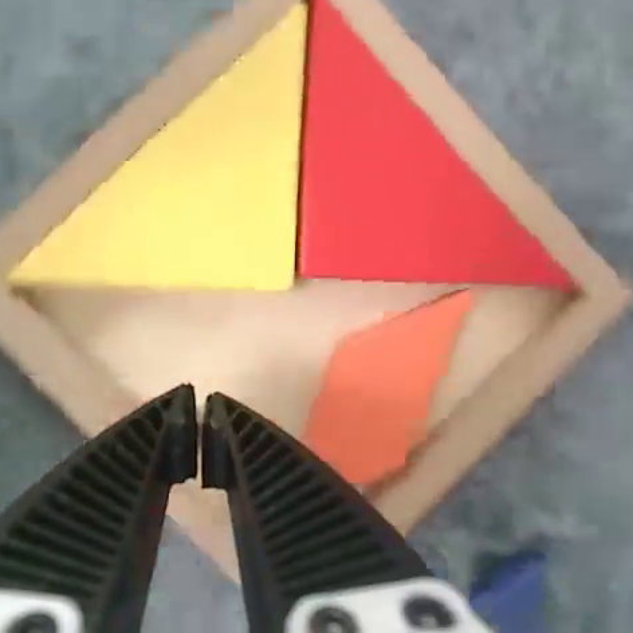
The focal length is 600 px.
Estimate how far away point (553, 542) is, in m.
0.161
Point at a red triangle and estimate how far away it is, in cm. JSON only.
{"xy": [396, 209], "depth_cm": 14.7}
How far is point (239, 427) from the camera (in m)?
0.122
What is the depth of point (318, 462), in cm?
10.5
